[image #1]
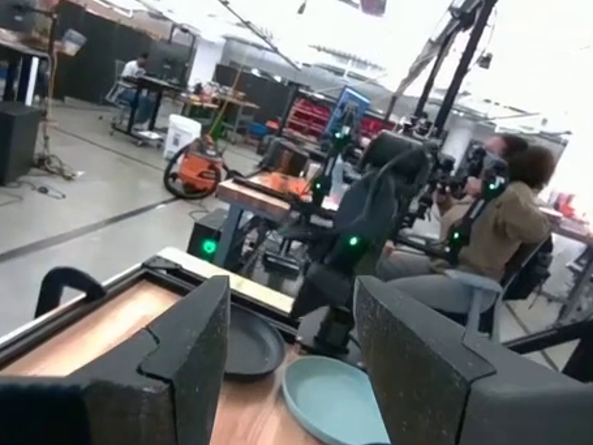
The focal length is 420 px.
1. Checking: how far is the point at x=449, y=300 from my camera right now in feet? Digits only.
6.9
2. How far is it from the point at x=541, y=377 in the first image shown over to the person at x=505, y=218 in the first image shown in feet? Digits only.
6.4
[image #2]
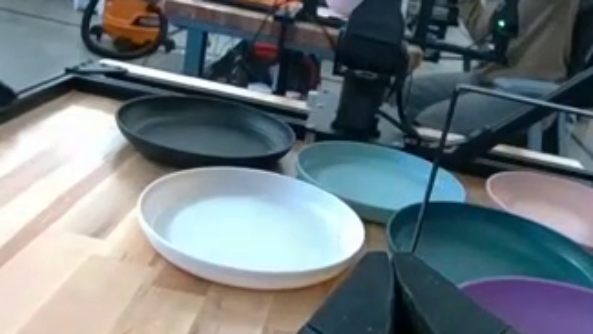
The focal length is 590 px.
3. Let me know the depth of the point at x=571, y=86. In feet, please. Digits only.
2.4
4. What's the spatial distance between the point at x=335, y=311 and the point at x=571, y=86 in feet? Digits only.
2.4
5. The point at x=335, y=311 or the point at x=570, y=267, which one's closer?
point at x=335, y=311
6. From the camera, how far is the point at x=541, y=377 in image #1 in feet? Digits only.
0.2
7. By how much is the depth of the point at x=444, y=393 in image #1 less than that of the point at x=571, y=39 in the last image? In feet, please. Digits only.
6.9
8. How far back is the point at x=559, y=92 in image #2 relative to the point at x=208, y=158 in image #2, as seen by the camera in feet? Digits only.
0.4
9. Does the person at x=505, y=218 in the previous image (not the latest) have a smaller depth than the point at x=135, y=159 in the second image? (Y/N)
N.
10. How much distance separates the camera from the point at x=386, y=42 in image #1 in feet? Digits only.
17.0
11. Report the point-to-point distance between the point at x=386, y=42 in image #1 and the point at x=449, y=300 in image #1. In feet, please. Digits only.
13.1
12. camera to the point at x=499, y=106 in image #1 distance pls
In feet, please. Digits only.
16.8
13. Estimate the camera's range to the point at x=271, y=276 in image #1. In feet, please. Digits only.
9.1
